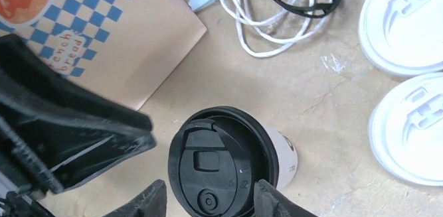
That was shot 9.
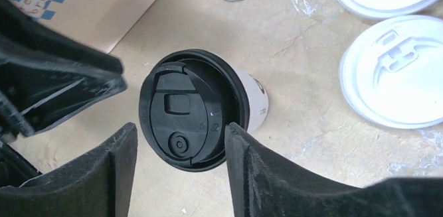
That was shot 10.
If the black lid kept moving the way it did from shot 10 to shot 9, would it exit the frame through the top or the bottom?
the bottom
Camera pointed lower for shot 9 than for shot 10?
no
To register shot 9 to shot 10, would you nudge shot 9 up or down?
up
